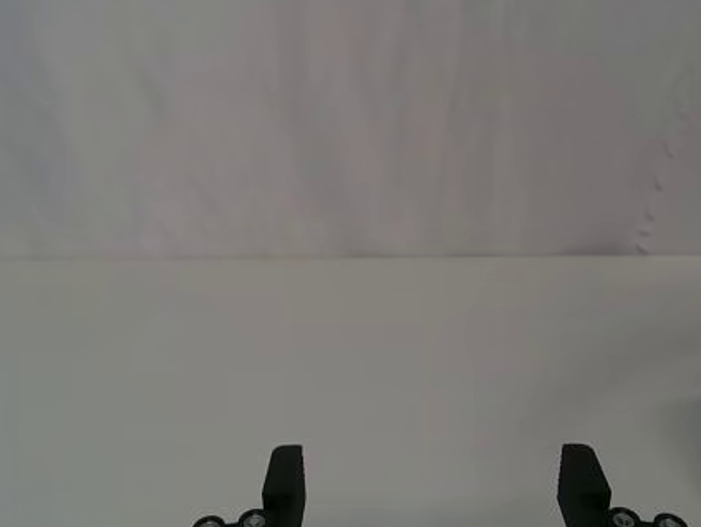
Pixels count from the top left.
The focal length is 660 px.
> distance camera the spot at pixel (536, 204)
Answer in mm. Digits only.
591
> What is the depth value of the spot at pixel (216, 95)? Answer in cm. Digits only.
53.7
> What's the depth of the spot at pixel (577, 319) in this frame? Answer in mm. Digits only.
515
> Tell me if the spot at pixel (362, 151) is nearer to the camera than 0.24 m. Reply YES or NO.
NO
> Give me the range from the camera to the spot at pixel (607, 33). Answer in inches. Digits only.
20.3
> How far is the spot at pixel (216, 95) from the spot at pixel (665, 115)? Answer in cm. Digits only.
38.4
